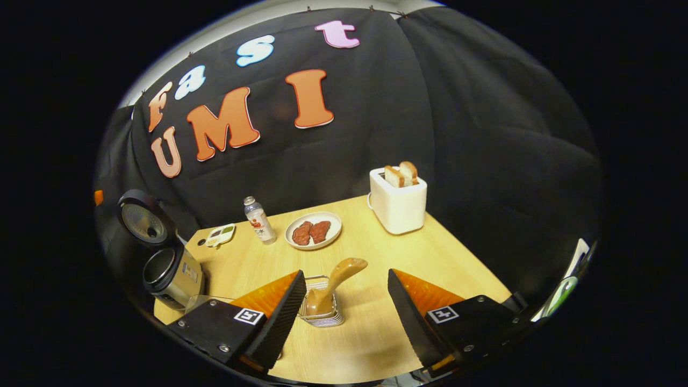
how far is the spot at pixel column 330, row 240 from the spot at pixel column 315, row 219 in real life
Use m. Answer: 0.160 m.
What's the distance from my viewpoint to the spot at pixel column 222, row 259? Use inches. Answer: 18.7 in.
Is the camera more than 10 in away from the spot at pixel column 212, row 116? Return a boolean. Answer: True
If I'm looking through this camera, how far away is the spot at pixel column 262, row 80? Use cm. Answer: 49.3 cm.
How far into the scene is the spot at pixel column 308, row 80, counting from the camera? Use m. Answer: 0.535 m.
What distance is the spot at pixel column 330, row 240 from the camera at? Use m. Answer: 0.480 m.
